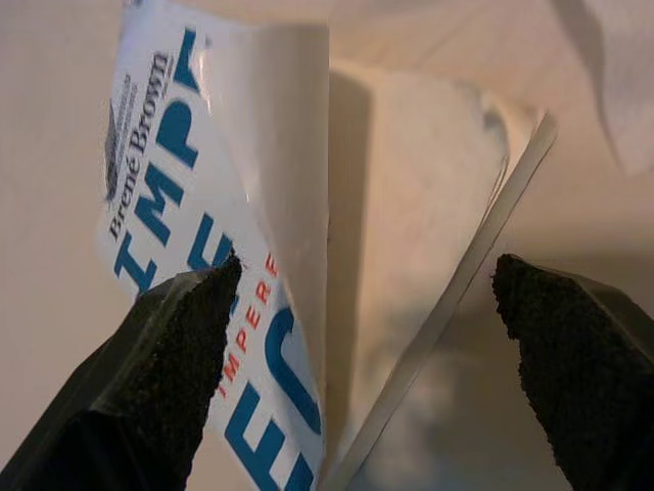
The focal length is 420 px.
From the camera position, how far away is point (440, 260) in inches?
4.80

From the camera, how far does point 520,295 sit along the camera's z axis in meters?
0.094

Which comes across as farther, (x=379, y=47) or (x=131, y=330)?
(x=379, y=47)

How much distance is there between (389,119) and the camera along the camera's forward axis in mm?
143

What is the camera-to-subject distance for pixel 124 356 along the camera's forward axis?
6.3 cm

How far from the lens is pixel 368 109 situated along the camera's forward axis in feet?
0.490

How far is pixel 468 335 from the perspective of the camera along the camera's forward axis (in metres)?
0.120

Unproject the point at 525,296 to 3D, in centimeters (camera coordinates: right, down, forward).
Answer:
(4.3, 1.2, 9.2)

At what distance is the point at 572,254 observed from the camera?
0.343ft

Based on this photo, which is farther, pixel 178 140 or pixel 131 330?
pixel 178 140

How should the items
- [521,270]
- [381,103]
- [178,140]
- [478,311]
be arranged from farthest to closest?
1. [178,140]
2. [381,103]
3. [478,311]
4. [521,270]

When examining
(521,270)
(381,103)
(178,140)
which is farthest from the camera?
(178,140)

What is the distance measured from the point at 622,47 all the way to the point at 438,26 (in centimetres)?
5.7

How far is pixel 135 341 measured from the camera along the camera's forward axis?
0.066 m

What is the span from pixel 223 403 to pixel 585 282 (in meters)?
0.135

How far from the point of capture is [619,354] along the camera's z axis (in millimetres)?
63

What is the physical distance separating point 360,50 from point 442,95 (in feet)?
0.148

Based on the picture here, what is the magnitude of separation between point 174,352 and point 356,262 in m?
0.079

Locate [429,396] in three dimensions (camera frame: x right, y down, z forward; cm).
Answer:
(2.9, 4.6, 12.3)

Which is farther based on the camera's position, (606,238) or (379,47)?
(379,47)

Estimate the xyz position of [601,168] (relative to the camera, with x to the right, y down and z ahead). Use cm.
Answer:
(6.9, -1.9, 10.5)

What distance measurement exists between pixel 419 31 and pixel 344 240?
0.078 meters

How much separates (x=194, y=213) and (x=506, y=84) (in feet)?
0.417
